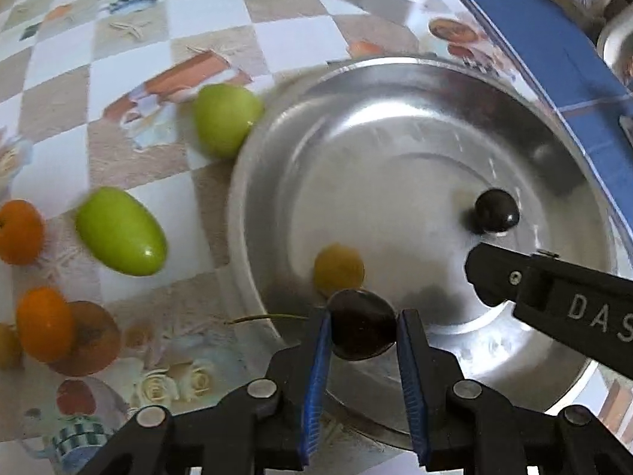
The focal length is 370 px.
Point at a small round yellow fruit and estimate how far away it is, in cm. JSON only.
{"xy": [338, 269], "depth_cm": 17.0}
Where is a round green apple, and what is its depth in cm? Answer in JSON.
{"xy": [224, 109], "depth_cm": 17.5}
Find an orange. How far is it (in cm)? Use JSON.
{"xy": [48, 309], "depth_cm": 12.4}
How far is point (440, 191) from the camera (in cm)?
22.4
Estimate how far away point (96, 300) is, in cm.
15.4
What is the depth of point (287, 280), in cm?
17.6
